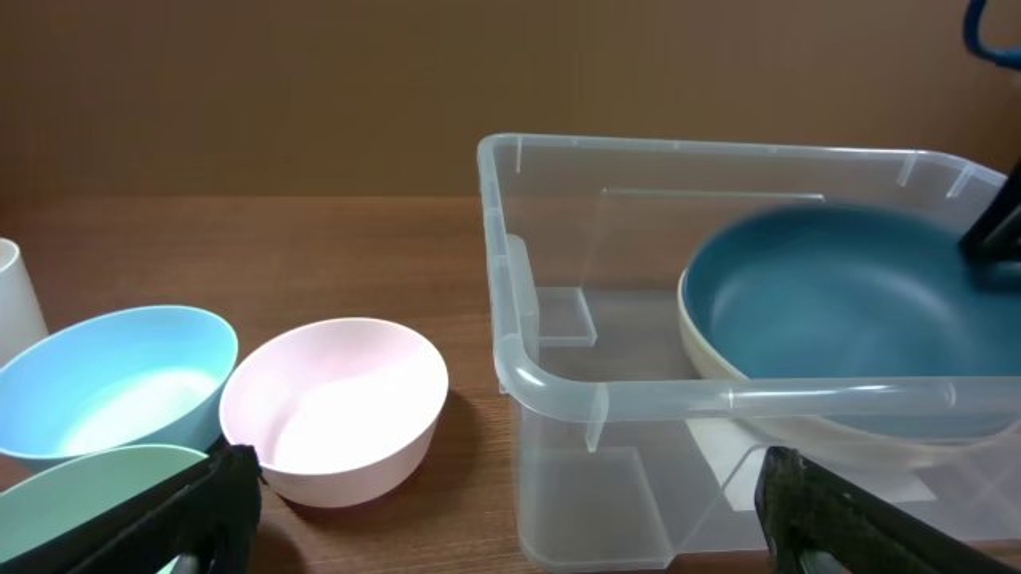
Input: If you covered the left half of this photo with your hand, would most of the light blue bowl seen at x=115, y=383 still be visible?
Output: no
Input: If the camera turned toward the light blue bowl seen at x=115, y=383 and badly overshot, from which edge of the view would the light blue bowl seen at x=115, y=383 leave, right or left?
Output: right
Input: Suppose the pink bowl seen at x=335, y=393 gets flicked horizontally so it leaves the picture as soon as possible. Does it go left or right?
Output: left
